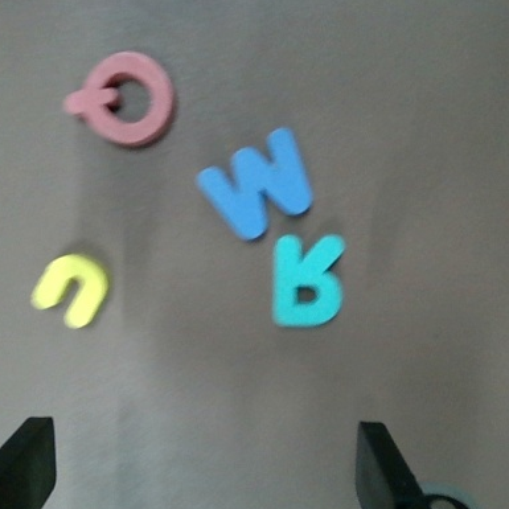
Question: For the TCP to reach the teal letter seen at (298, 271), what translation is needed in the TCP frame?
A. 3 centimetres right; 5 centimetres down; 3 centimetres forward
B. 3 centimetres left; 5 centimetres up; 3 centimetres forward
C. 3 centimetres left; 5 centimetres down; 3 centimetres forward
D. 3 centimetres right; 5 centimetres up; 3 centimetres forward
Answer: D

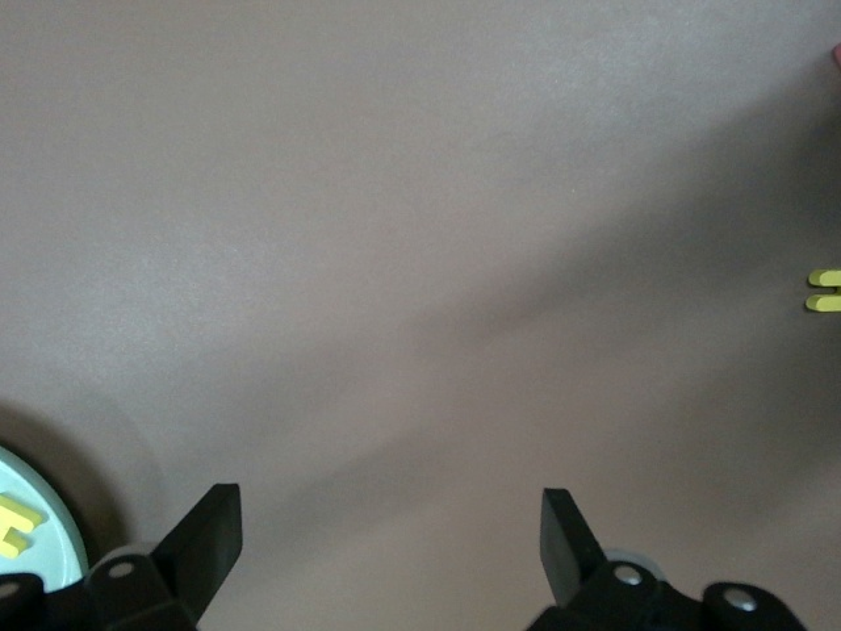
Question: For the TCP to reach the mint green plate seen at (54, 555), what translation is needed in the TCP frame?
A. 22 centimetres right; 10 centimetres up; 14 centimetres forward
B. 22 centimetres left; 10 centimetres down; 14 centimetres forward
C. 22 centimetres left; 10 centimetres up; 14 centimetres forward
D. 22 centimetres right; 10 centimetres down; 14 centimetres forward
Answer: B

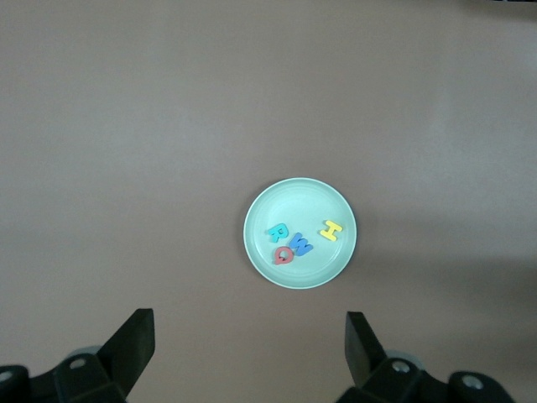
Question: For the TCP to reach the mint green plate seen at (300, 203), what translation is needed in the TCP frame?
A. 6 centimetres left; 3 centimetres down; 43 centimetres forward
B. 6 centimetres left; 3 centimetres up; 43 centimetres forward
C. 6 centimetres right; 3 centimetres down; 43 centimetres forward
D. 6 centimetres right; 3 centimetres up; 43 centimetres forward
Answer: D

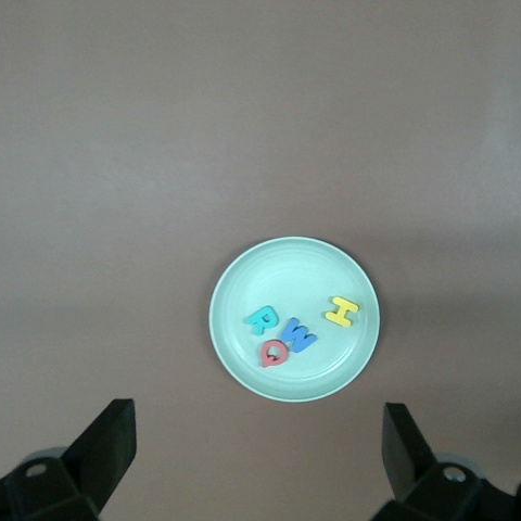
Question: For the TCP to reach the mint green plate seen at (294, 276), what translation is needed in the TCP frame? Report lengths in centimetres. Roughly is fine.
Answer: 2 centimetres right; 2 centimetres up; 35 centimetres forward.

